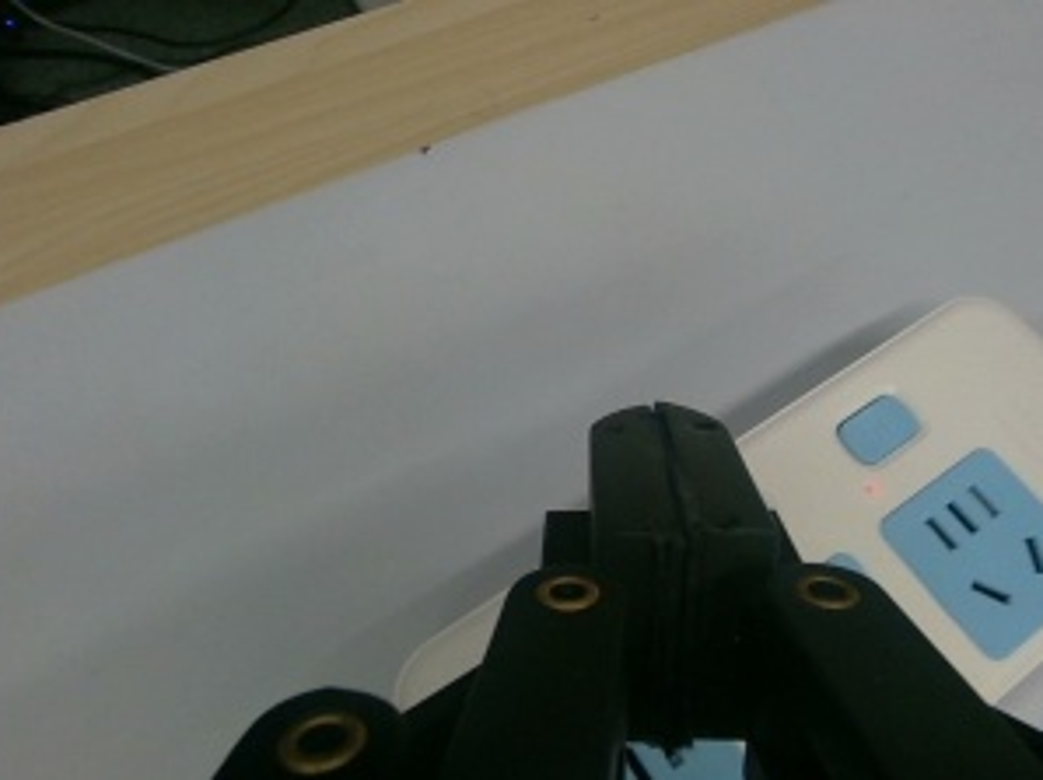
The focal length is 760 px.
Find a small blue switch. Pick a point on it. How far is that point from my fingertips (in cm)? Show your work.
Where the fingertips would meet: at (646, 470), depth ≈ 11.4 cm
Small blue switch: at (883, 428), depth ≈ 16.7 cm
Forward = object depth - fingertip depth = 16.7 - 11.4 = 5.3 cm
Right of the fingertips ≈ 5.7 cm
Down from the fingertips ≈ -0.6 cm
Total distance = √(forward² + right² + down²) = √(5.3² + 5.7² + (-0.6)²) = 7.8 cm
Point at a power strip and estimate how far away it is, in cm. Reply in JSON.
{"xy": [953, 473], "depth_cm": 16.3}
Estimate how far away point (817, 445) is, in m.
0.17
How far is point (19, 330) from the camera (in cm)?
20.5
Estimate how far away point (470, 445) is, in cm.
19.5
